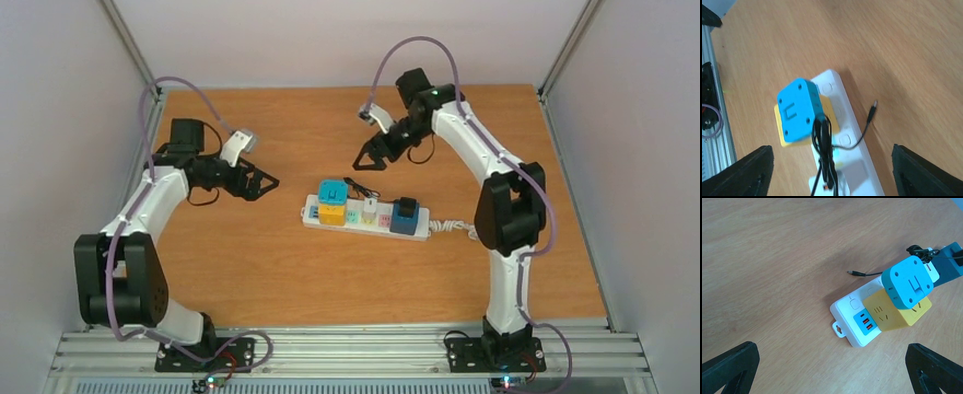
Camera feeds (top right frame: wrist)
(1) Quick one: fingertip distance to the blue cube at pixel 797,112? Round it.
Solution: I'd put it at 9 centimeters.
